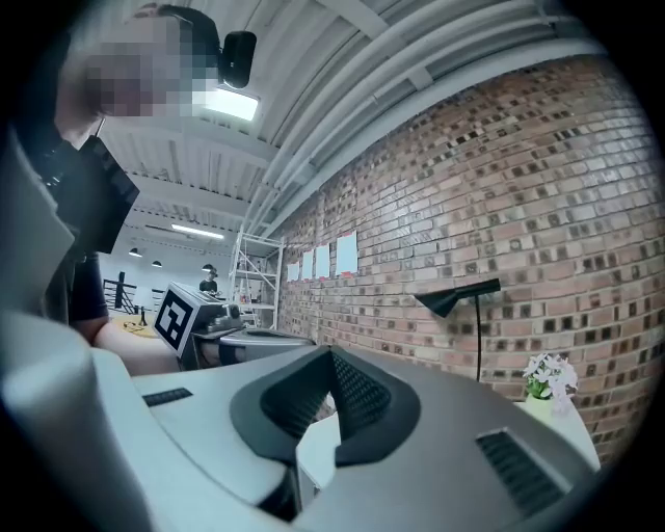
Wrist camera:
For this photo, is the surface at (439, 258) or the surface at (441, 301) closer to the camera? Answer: surface at (441, 301)
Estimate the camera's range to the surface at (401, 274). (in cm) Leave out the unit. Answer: 76.7
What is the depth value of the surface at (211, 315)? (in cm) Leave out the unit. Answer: 15.9
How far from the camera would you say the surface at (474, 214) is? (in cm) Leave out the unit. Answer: 51.9
